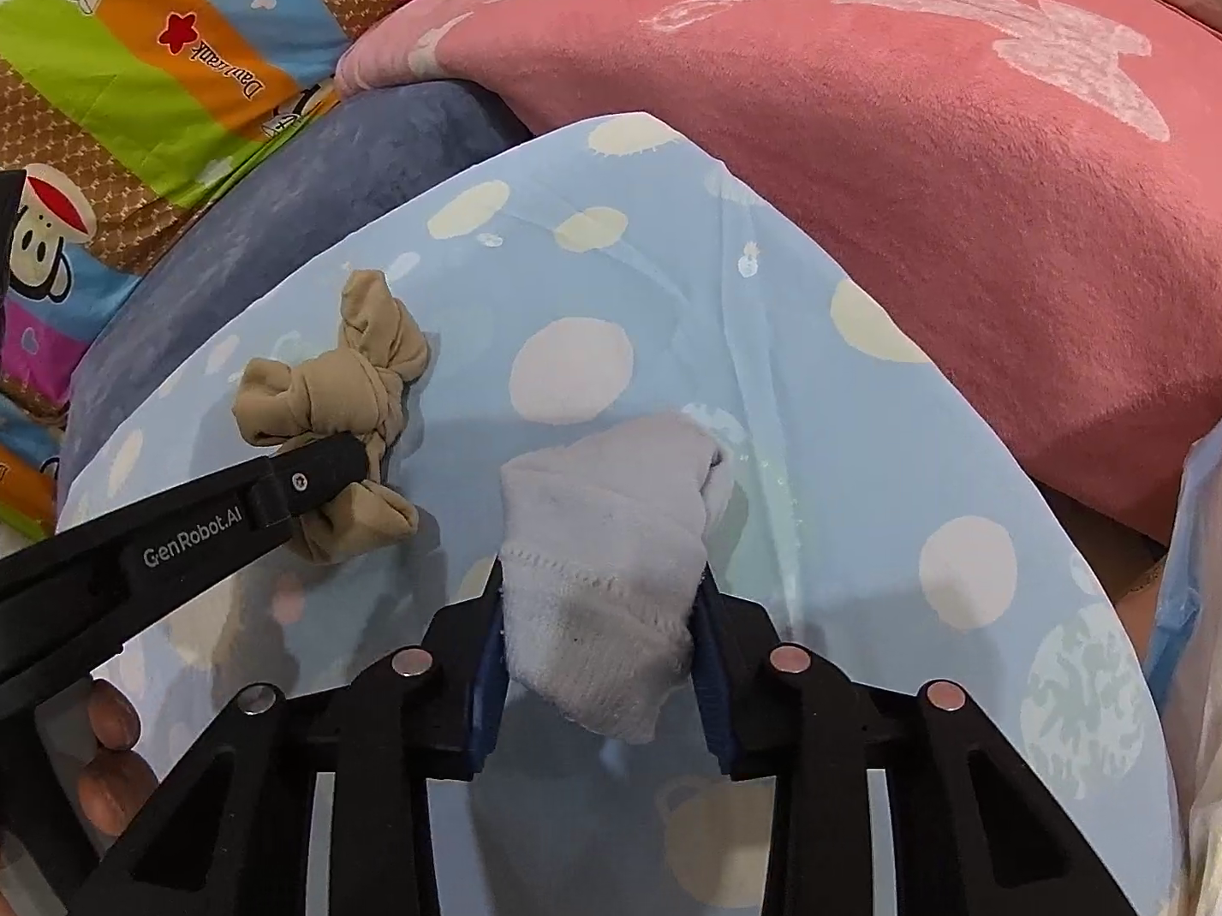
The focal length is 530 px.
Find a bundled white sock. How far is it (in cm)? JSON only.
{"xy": [609, 518], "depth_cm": 10.2}
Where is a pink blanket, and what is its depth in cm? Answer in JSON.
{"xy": [1009, 151], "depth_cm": 15.5}
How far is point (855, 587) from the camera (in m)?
0.117
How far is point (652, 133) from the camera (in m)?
0.267
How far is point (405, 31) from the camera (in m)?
0.555
